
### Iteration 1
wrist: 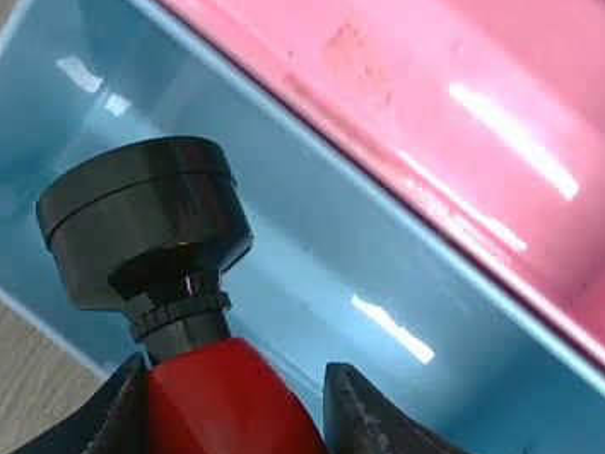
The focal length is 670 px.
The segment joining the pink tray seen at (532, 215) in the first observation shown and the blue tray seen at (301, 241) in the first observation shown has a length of seven centimetres.

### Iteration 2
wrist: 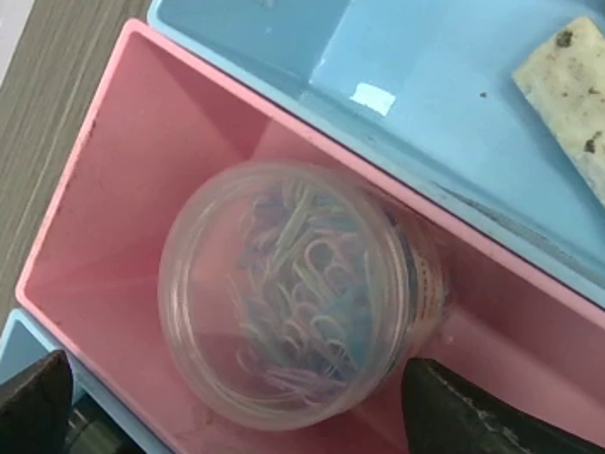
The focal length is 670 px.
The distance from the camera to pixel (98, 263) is eighteen centimetres.
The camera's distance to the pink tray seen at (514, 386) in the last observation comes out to seventeen centimetres.
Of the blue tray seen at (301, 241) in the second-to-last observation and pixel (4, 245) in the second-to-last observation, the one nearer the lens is pixel (4, 245) in the second-to-last observation.
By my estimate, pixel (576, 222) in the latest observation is seventeen centimetres from the camera.
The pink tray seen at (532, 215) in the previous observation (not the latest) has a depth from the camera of twenty centimetres.
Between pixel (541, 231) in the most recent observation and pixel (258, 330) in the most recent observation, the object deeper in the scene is pixel (541, 231) in the most recent observation.
